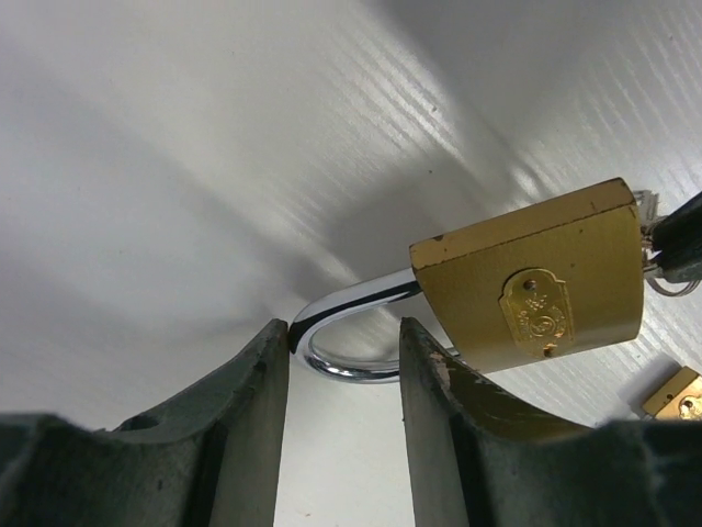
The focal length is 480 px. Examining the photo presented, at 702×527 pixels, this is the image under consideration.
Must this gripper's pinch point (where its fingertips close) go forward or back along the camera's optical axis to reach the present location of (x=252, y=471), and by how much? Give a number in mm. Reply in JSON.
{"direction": "back", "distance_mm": 63}

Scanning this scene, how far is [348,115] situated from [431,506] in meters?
0.103

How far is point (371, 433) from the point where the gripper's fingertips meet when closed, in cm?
5.5

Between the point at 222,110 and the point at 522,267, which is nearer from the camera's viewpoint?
the point at 522,267

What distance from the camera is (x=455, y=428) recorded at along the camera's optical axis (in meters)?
0.069

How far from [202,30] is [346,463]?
0.154 m

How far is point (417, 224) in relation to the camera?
0.507ft

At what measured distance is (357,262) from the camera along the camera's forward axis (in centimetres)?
15.5

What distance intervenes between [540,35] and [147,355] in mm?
157

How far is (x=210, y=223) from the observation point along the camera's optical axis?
0.141 metres

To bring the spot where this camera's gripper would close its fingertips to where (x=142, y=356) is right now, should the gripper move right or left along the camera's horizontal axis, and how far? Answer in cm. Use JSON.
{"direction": "left", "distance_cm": 6.5}

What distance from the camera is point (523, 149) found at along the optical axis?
153mm

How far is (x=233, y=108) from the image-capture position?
13.2cm

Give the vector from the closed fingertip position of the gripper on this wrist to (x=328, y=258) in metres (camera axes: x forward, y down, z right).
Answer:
(0.003, -0.021, -0.005)

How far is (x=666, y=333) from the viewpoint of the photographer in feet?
0.634

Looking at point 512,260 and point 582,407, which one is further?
point 582,407

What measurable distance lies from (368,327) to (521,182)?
0.232 feet

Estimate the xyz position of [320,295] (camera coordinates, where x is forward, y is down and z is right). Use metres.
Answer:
(0.156, 0.011, -0.010)

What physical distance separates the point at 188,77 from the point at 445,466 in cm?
11.4

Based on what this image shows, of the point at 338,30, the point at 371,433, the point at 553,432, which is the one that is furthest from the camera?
the point at 371,433

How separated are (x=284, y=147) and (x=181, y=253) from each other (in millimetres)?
44

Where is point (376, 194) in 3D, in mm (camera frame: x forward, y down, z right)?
(148, -21, 8)

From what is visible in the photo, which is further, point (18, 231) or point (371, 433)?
point (371, 433)

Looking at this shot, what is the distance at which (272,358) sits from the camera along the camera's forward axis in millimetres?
108

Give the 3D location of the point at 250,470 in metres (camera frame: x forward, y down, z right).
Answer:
(0.083, 0.036, -0.018)

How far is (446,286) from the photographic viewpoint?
0.116 meters

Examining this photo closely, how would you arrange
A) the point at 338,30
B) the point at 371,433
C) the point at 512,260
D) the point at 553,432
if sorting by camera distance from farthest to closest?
1. the point at 371,433
2. the point at 338,30
3. the point at 512,260
4. the point at 553,432
